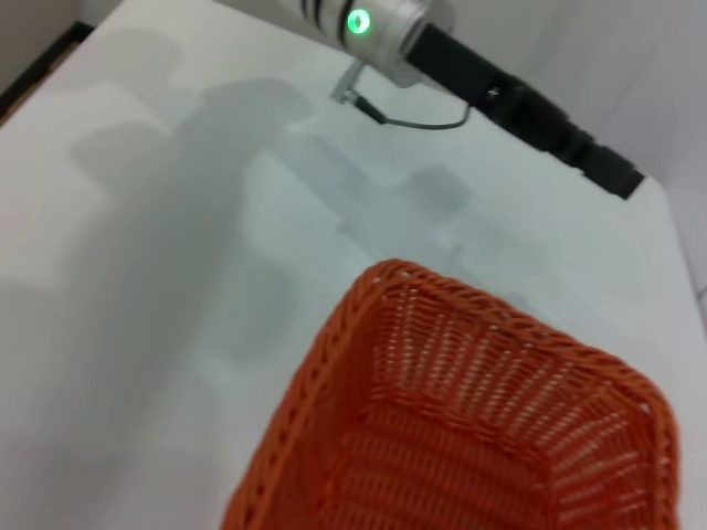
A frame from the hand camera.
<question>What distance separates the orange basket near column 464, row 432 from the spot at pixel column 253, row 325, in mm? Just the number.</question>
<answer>150</answer>
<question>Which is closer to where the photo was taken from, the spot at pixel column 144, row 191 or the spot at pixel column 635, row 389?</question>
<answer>spot at pixel column 635, row 389</answer>
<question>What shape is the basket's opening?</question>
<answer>It is roughly rectangular with rounded corners.</answer>
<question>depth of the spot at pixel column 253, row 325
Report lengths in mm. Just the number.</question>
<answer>433</answer>
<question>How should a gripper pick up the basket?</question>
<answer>Grip it gently by its thick braided rim and keep it level while lifting.</answer>
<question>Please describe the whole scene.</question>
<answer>An empty orange-red woven basket sits on a white table. Above it in the view is part of a silver and black robot arm with a glowing green ring light and a short cable. Soft grey shadows fall across the tabletop.</answer>
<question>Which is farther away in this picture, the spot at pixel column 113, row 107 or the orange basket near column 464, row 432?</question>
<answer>spot at pixel column 113, row 107</answer>
